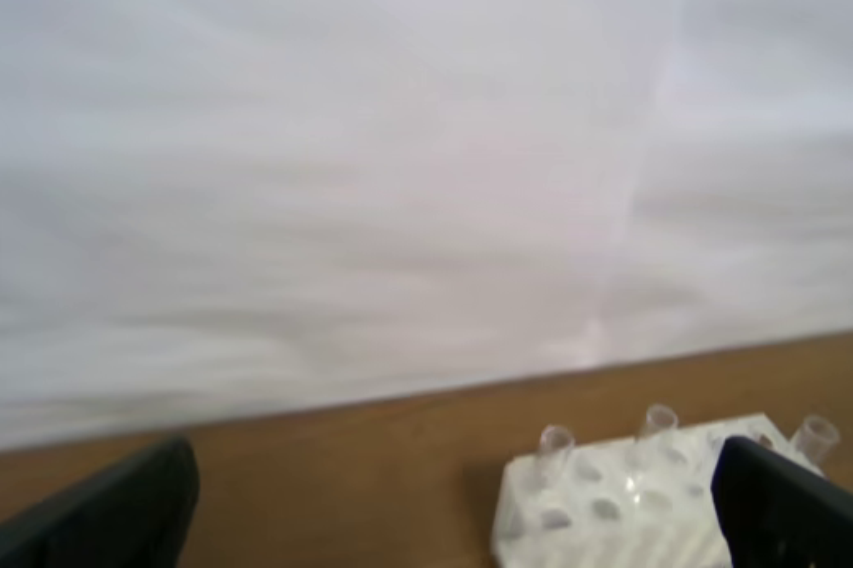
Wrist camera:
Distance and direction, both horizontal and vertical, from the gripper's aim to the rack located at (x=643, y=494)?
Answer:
Right 9.5 cm, down 15.8 cm
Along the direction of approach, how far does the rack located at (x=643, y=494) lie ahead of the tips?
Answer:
Approximately 13.6 cm
